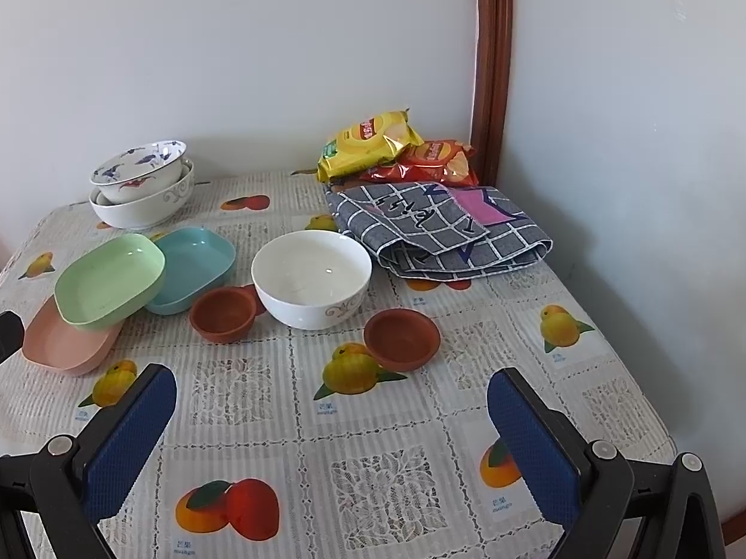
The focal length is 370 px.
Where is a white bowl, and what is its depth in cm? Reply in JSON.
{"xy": [310, 278], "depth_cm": 41.8}
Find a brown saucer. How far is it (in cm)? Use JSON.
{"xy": [403, 340], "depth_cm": 34.8}
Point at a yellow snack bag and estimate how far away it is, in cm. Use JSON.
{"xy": [376, 141], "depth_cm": 57.0}
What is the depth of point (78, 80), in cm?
52.2
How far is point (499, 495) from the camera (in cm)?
22.7
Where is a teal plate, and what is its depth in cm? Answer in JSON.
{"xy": [200, 259], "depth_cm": 47.2}
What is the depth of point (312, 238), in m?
0.418
